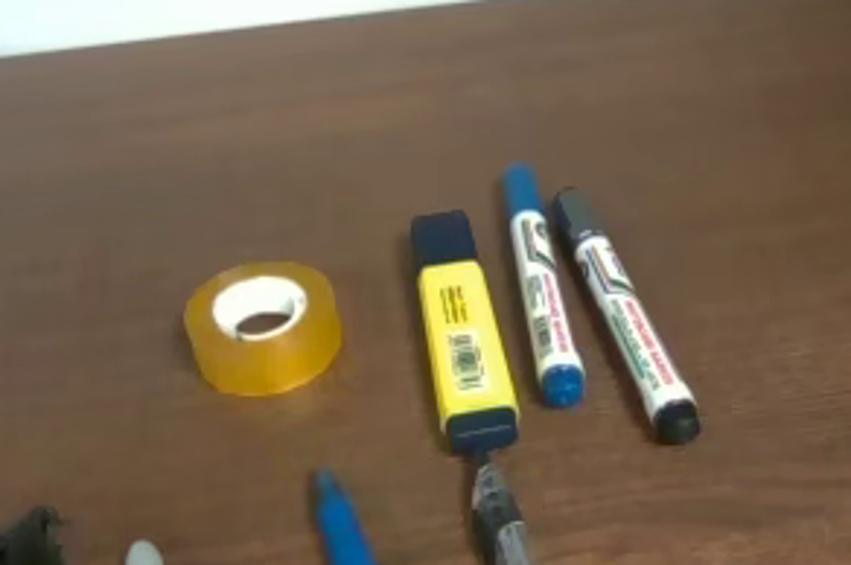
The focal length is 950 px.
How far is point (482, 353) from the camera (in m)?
0.33
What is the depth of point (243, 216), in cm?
42.5
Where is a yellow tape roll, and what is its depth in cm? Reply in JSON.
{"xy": [263, 330], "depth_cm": 35.7}
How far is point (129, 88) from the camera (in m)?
0.53
